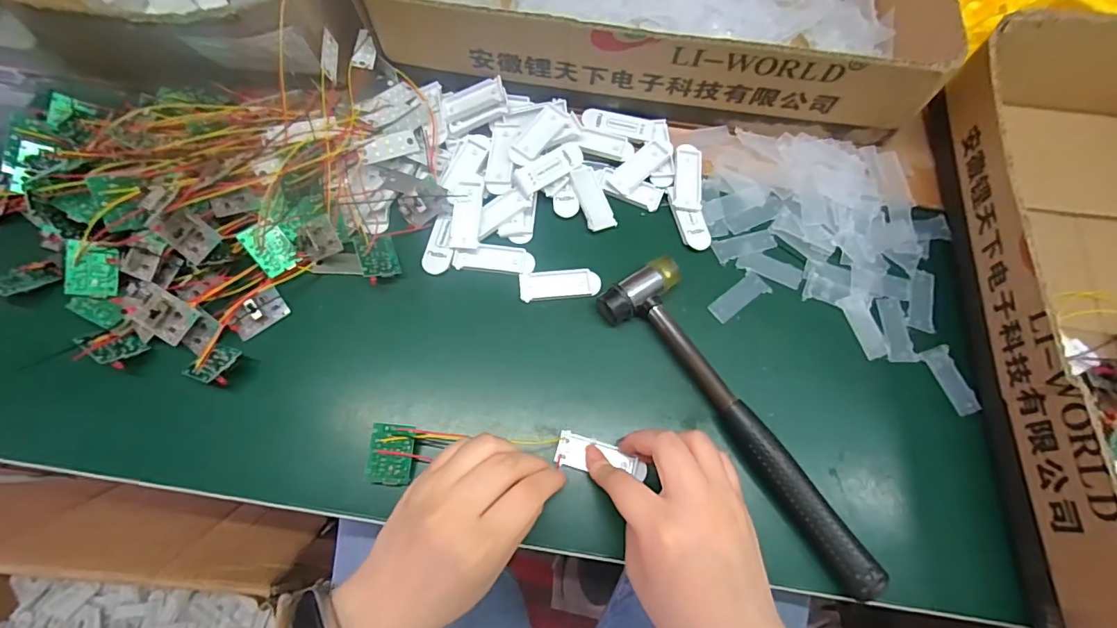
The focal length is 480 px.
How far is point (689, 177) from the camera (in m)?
0.367
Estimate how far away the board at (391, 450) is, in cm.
29.3
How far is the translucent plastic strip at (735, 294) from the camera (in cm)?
35.2
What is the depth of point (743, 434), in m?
0.299
